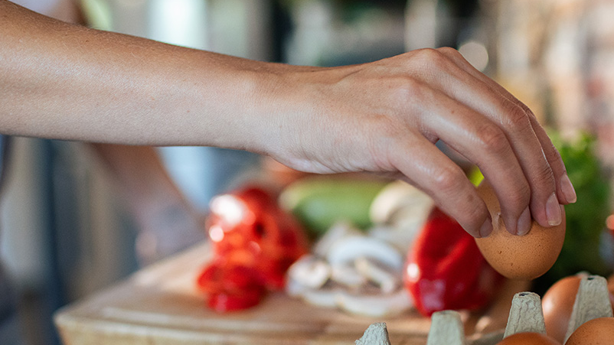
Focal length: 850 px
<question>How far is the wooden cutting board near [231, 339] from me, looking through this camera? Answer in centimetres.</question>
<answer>48.1 centimetres.</answer>
